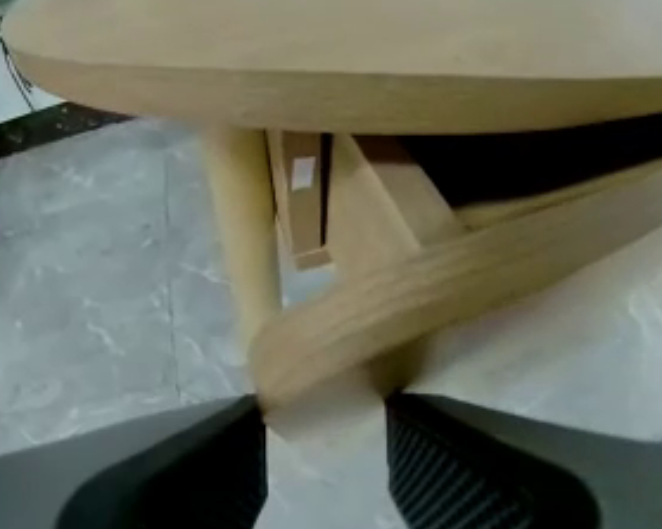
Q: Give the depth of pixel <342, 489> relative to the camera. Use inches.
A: 15.9 inches
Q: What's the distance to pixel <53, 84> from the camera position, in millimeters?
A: 81 millimeters
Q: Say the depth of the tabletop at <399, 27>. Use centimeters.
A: 7.8 centimeters
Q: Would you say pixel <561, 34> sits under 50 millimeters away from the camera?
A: Nope
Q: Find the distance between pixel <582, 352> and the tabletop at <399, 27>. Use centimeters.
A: 59.5 centimeters
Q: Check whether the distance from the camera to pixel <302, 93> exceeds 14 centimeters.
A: Nope
